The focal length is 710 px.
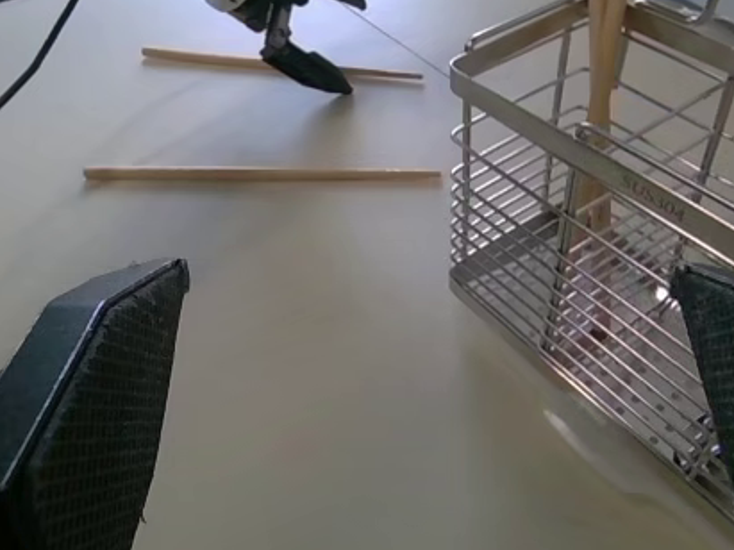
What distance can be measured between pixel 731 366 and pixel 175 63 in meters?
0.53

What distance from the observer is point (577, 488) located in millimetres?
291

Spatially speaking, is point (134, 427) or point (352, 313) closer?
point (134, 427)

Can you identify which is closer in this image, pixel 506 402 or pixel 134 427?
pixel 134 427

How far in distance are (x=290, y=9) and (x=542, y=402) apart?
30.7 cm

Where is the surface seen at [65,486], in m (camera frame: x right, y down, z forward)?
(-0.027, 0.019, 0.062)

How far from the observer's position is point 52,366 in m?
0.07

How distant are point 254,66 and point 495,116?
1.077 feet

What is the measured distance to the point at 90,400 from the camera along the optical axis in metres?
0.07

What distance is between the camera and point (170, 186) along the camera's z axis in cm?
44.0

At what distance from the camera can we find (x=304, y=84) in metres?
0.49

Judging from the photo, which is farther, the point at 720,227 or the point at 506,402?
the point at 506,402

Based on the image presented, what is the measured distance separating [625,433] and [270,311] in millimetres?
176

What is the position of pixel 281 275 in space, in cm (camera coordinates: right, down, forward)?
(-4.7, 0.0, 38.3)

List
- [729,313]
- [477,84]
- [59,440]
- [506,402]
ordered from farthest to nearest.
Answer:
1. [506,402]
2. [477,84]
3. [729,313]
4. [59,440]

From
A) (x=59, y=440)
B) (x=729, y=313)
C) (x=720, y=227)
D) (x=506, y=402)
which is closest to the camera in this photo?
(x=59, y=440)

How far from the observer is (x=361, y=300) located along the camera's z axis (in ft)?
1.20

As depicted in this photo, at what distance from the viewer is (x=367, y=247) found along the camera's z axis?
1.297 feet

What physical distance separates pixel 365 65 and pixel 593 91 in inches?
10.53

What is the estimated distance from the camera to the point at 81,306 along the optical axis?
7.5cm

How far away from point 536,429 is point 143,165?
11.82 inches

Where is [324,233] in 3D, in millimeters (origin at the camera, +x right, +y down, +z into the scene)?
(-25, -24, 404)

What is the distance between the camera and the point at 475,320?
0.35 meters
